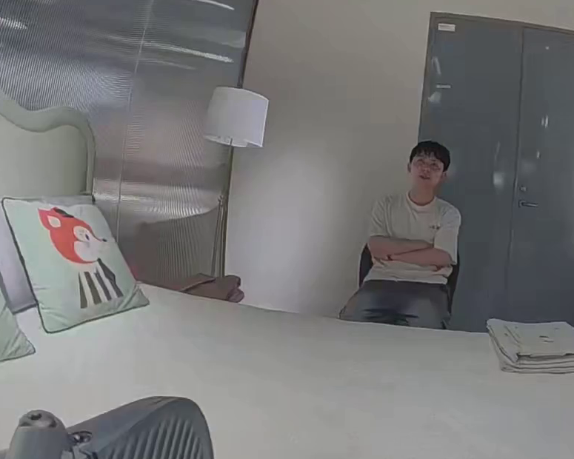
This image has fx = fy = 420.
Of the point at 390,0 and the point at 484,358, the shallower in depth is the point at 484,358.
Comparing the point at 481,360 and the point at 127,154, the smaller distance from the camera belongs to the point at 481,360.
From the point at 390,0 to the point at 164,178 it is 2.01 metres.
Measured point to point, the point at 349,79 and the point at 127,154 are 1.62 metres apart.
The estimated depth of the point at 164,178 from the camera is 2.44 metres.
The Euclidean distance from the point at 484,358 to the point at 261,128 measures 1.83 metres.
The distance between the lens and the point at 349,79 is 2.86 metres.
